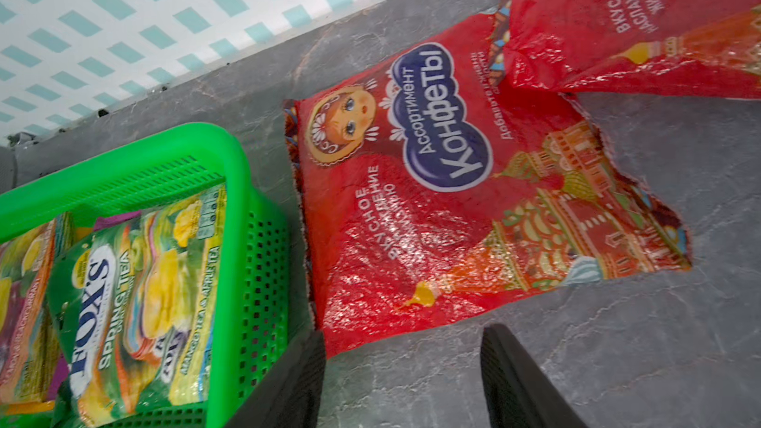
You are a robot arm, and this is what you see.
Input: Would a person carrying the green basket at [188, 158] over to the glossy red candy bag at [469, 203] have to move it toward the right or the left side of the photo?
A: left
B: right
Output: B
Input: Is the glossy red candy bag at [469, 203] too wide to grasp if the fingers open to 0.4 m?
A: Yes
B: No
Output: B
